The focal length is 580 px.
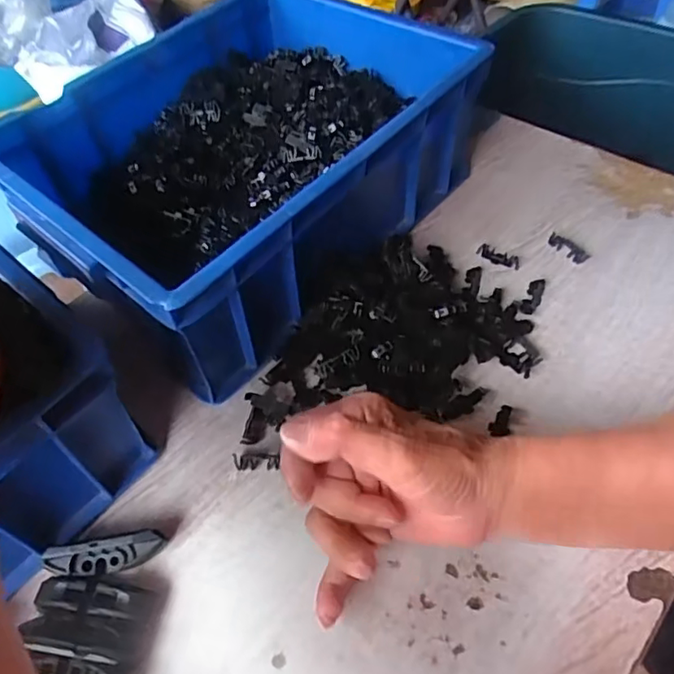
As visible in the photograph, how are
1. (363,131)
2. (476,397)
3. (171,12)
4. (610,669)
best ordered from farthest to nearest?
(171,12)
(363,131)
(476,397)
(610,669)

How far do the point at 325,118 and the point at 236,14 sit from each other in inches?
6.54

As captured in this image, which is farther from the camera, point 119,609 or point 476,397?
point 476,397

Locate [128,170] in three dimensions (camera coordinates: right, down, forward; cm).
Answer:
(-18.3, -14.6, 48.7)

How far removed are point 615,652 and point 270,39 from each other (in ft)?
1.918

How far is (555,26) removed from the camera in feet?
2.703

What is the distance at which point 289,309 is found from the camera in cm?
43.1

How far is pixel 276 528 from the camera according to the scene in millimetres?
362

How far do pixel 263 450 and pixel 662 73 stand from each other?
0.784m

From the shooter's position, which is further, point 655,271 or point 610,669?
point 655,271

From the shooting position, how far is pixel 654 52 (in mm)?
826

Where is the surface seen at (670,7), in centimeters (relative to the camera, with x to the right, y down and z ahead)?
(75.5, -74.8, 131.0)

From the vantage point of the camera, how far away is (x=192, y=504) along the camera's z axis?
0.377 meters

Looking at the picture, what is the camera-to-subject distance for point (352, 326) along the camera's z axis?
444 millimetres

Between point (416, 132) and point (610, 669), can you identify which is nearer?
point (610, 669)

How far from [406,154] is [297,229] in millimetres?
120

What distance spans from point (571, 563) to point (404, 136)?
0.290 meters

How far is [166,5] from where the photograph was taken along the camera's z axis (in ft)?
7.402

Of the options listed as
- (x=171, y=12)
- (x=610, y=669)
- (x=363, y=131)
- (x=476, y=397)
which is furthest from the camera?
(x=171, y=12)

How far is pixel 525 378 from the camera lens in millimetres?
418

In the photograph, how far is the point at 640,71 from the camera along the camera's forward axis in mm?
820

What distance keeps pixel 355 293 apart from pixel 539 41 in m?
0.637

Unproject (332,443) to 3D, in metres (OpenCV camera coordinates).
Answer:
(-0.002, 0.051, 0.282)
